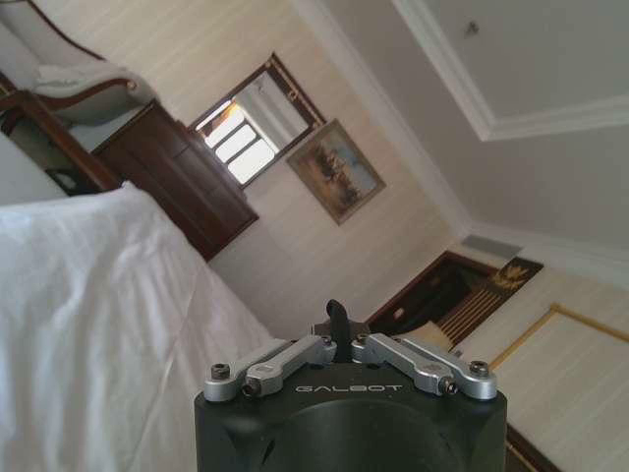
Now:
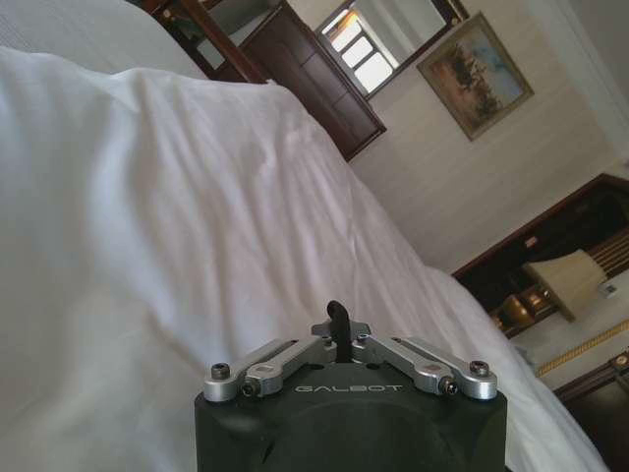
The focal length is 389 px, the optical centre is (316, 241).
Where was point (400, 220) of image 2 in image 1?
[280, 301]
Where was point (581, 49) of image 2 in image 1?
[416, 152]
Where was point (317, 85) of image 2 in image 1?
[190, 176]
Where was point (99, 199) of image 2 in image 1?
out of view
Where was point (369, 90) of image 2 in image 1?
[241, 182]
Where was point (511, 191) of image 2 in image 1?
[377, 268]
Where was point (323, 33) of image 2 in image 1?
[198, 128]
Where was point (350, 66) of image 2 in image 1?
[223, 160]
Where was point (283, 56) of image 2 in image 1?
[155, 149]
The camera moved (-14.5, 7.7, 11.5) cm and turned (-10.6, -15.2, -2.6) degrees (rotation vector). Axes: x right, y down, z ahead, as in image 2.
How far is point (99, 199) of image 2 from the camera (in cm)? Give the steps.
Match in image 1: out of view, so can't triangulate
Estimated depth ≈ 22.6 cm
